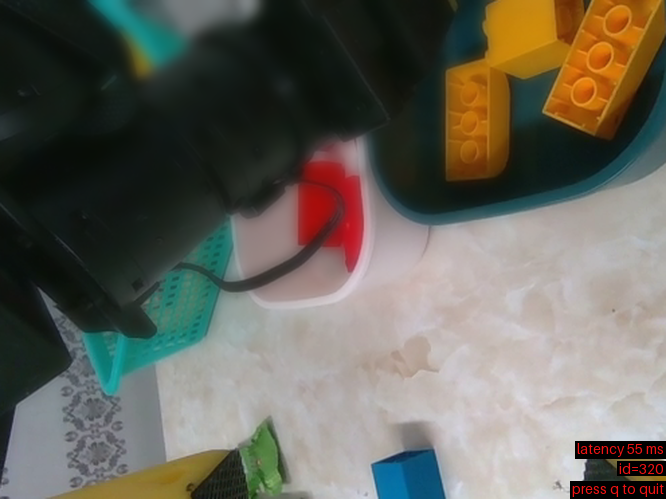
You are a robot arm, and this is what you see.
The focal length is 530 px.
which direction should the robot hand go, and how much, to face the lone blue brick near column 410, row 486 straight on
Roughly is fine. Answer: Approximately 1 millimetre left and 194 millimetres down.
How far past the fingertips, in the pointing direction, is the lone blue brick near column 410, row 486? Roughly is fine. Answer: The lone blue brick near column 410, row 486 is 175 millimetres ahead.
